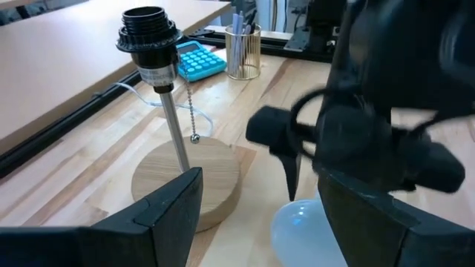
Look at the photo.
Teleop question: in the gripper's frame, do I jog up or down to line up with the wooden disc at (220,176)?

down

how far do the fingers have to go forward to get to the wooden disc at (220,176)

0.17 meters

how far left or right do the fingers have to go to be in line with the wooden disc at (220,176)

0.04 meters to the left

